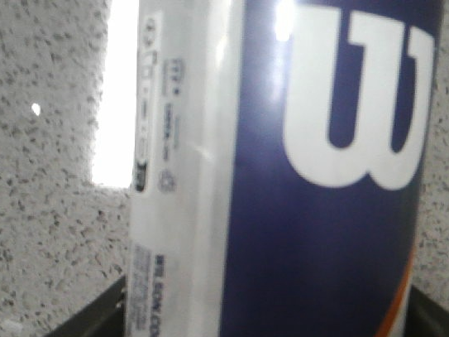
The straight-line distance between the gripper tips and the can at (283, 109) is 2.6 inches.
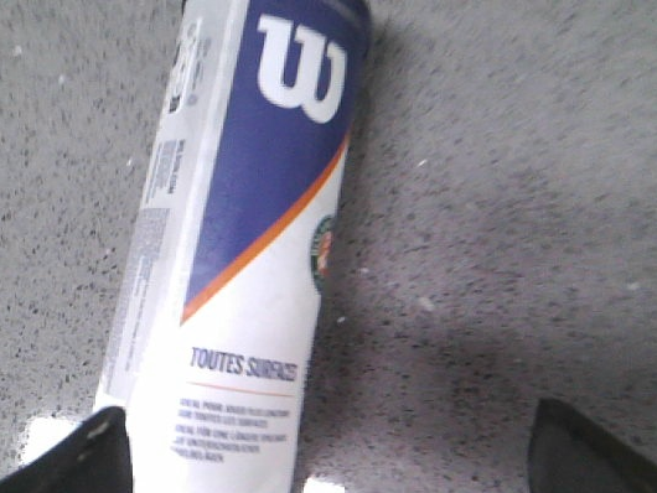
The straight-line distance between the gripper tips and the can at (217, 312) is 3.7 inches.
